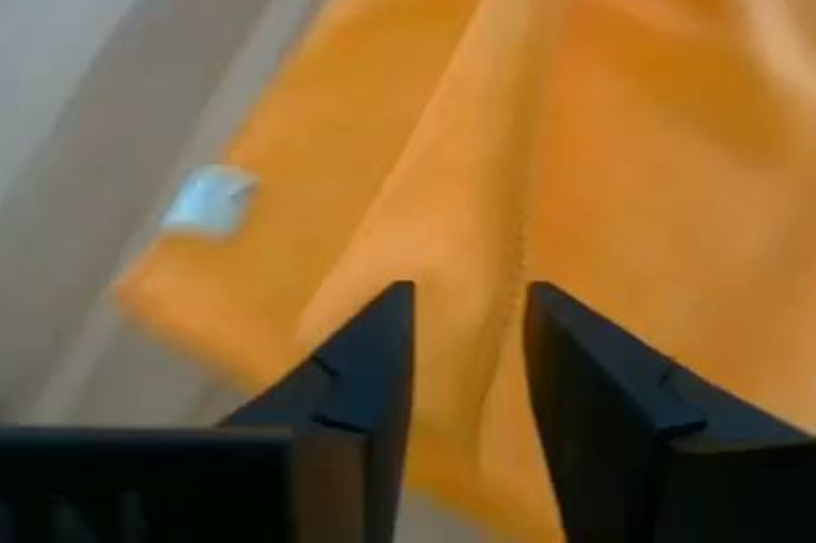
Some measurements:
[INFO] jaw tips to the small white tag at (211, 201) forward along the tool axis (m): 0.081
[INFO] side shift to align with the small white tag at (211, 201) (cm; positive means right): -7.4
